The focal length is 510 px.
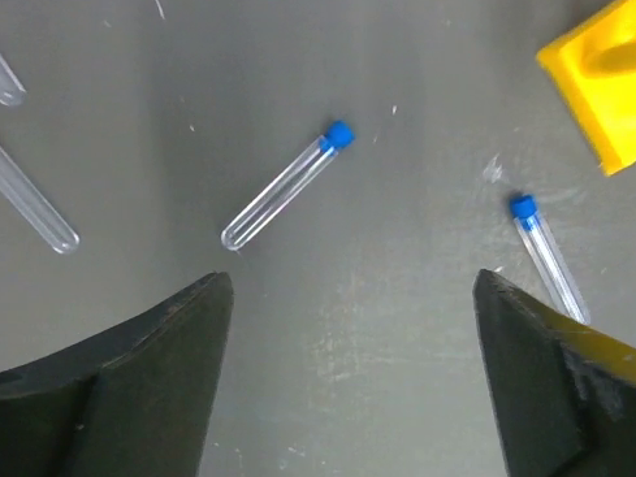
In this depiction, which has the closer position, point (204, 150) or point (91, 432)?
point (91, 432)

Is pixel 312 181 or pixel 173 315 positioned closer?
pixel 173 315

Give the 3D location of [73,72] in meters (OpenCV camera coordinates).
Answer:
(-0.121, -0.083, 0.255)

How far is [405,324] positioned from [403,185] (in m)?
0.08

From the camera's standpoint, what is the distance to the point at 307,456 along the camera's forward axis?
0.30 m

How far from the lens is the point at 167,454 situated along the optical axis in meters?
0.10

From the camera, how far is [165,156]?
263 millimetres

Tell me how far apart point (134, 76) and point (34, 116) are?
2.12 inches

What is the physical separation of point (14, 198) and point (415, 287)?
0.21 metres

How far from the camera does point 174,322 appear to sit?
4.22 inches

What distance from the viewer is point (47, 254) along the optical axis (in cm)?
27.2

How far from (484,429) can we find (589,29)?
229 mm

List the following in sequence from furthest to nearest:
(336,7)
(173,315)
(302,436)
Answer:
1. (302,436)
2. (336,7)
3. (173,315)

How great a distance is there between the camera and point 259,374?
288 millimetres

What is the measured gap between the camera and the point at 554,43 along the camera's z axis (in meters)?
0.25

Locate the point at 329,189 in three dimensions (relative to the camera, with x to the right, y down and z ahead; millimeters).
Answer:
(6, -26, 269)

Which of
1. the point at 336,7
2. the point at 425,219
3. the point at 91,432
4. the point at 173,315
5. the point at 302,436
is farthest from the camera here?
the point at 302,436

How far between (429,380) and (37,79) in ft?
0.86

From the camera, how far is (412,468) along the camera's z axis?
0.30 meters

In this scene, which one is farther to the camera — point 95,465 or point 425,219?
point 425,219

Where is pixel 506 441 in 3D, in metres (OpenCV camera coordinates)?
(0.044, 0.047, 0.117)

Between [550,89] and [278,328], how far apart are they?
0.20 metres

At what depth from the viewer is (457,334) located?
0.941 ft
